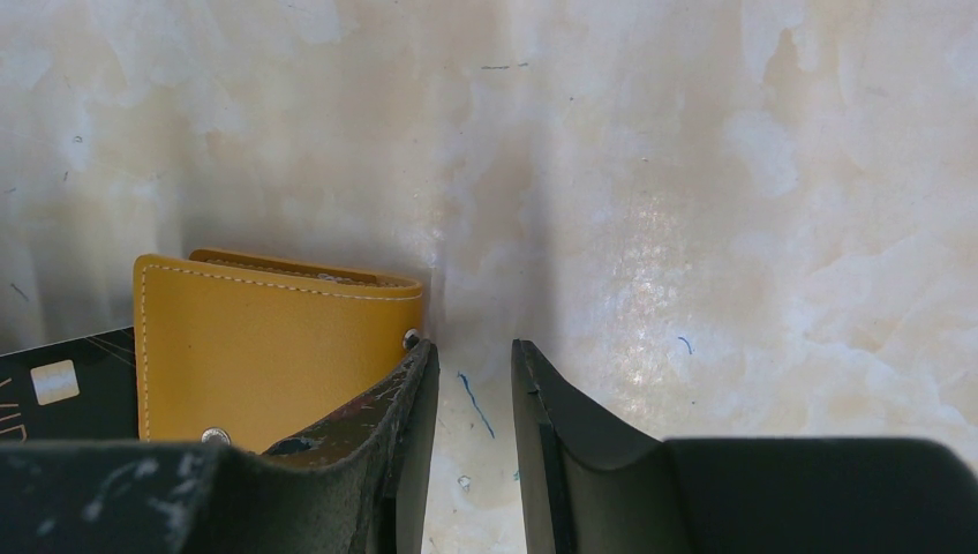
> In the camera's view, would moving the gripper a little to the right bring it sideways nearer to the dark credit card at (66, 380)?
A) yes
B) no
B)
> If a tag for the gripper must sit beside it facing away from the dark credit card at (66, 380), should it go on the gripper's left or right side?
A) left
B) right
B)
